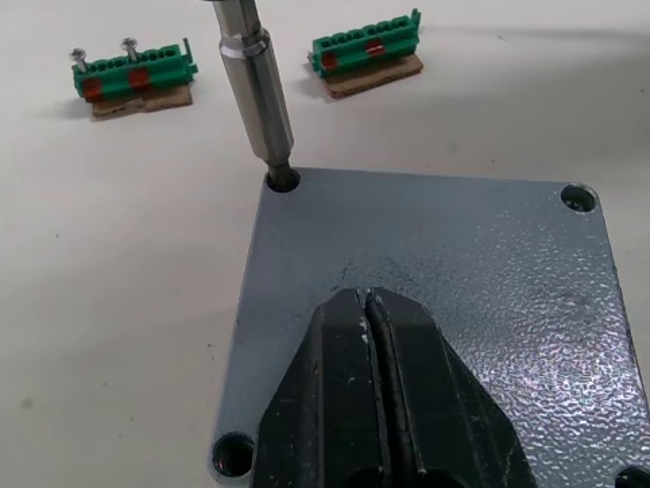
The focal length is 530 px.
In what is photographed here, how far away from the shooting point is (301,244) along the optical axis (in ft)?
0.37

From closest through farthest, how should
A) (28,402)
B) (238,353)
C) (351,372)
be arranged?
(351,372), (238,353), (28,402)

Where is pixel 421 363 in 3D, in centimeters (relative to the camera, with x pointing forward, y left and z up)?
(7.2, -1.3, -1.6)

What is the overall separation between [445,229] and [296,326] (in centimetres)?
3.9

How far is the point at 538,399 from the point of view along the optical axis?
9.2cm

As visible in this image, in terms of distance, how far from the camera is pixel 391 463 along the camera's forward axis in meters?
0.06

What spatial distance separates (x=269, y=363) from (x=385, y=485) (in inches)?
1.62

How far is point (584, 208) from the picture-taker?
0.392 feet

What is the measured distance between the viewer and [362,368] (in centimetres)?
7.0

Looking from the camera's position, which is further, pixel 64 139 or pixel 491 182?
pixel 64 139

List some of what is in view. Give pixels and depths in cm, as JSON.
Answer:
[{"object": "lid", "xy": [447, 306], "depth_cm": 10.4}]

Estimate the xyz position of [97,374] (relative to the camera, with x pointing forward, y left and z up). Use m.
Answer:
(0.144, 0.063, -0.036)

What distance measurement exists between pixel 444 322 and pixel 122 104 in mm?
169

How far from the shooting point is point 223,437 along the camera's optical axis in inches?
3.40

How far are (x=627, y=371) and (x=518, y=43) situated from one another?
7.44 inches

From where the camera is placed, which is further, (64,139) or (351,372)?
(64,139)

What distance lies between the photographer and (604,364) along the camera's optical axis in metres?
0.10

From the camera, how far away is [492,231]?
4.49 inches
